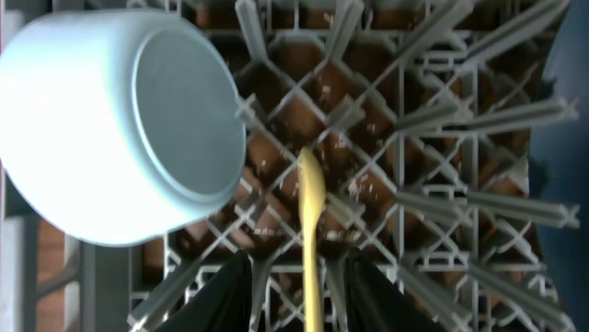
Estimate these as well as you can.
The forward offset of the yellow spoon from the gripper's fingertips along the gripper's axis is 0.094 meters.
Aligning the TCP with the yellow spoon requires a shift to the right.
